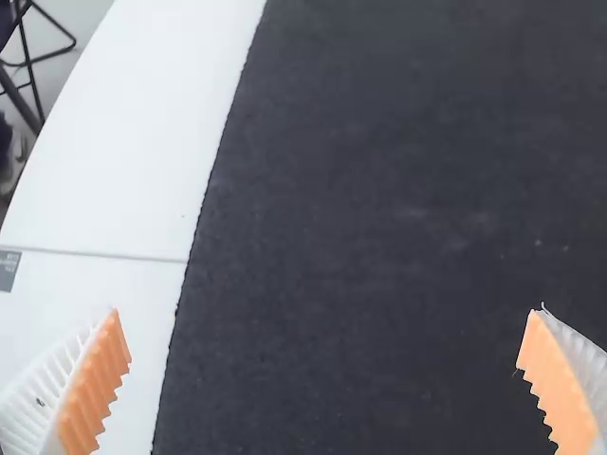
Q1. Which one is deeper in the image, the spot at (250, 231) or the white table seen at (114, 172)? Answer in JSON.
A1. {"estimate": "white table seen at (114, 172)"}

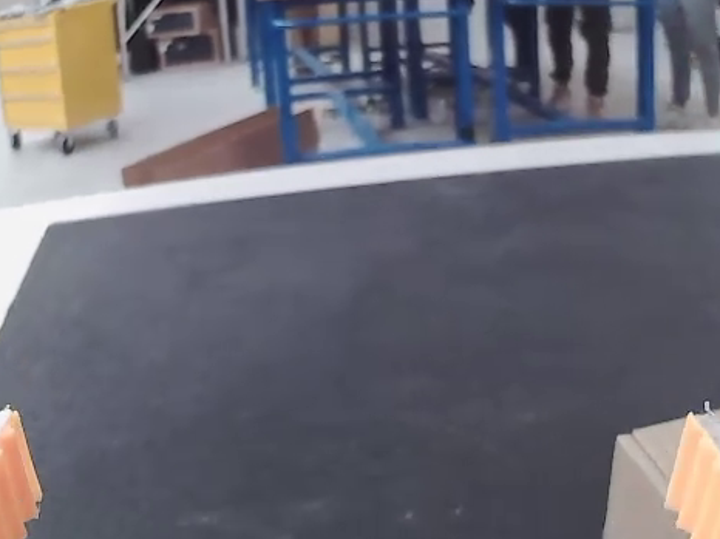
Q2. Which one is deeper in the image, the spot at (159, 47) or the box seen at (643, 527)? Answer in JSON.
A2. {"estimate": "spot at (159, 47)"}

